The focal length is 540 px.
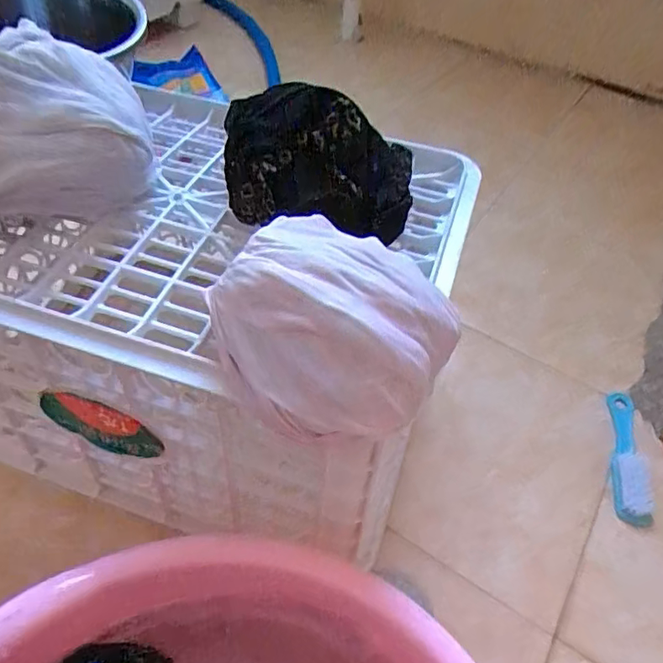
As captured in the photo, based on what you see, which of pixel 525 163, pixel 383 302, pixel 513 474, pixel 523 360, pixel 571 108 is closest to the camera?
pixel 383 302

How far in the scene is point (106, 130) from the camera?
1.234 ft

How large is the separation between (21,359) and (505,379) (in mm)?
526

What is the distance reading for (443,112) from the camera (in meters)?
1.322

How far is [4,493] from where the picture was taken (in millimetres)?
553

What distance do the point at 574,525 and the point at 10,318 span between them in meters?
0.546

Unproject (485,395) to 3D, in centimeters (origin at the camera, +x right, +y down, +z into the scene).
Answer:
(18.6, 7.7, 65.7)

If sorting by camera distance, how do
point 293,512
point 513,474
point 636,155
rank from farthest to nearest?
point 636,155, point 513,474, point 293,512

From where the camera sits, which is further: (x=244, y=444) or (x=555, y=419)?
(x=555, y=419)

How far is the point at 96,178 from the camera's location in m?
0.393

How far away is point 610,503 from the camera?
57.4cm

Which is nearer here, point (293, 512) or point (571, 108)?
point (293, 512)

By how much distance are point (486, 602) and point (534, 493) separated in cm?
13.1

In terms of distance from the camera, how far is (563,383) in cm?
68.1

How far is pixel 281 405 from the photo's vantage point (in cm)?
29.6

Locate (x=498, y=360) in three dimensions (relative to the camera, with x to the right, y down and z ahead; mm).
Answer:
(214, 38, 694)

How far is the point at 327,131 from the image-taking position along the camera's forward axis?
40.3cm

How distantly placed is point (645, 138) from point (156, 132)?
3.920 ft

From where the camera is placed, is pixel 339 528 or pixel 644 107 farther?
pixel 644 107

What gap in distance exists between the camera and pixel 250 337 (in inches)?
12.17

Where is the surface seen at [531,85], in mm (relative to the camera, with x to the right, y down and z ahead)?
(486, -598, 1316)

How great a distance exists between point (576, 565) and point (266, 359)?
422 mm

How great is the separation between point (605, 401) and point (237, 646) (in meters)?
0.504
